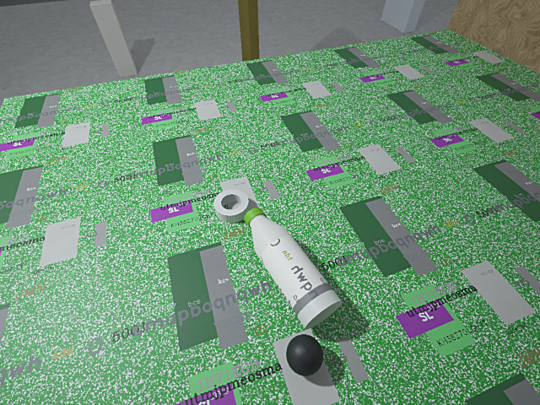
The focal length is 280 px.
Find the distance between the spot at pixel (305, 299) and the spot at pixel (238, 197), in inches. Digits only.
8.0
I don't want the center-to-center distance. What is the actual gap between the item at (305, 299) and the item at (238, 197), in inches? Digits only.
0.7
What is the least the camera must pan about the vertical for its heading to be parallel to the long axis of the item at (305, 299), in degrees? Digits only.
31
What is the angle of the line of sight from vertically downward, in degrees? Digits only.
40
